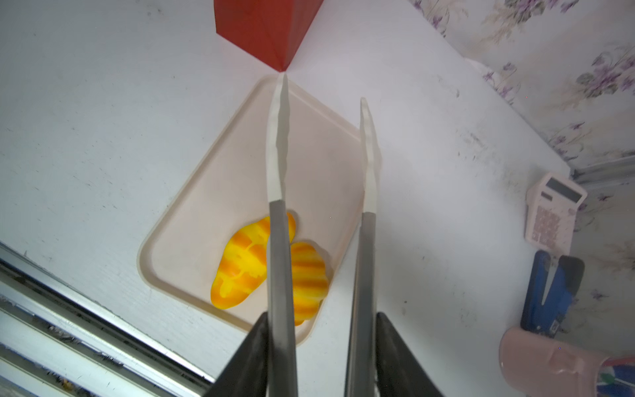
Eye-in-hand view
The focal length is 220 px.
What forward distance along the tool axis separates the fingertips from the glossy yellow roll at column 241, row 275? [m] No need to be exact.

0.12 meters or so.

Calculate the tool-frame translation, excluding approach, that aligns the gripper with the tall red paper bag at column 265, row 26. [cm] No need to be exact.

To center the tall red paper bag at column 265, row 26 on the tool axis, the gripper moves 7 centimeters left and 14 centimeters up.

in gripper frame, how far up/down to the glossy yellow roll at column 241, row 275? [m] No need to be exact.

The up/down offset of the glossy yellow roll at column 241, row 275 from the tool axis, in the gripper's frame, is 0.09 meters down.

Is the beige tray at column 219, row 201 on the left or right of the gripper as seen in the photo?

For the beige tray at column 219, row 201, it's left.

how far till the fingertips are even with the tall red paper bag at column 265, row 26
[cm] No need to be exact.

Estimated 29 centimeters.

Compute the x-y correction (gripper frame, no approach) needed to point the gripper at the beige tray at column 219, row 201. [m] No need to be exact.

Aligning the claw with the beige tray at column 219, row 201 in the end effector's frame takes 0.13 meters left and 0.05 meters down.

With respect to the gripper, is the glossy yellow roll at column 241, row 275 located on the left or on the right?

Left.

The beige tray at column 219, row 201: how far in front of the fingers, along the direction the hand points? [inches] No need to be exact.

8 inches.

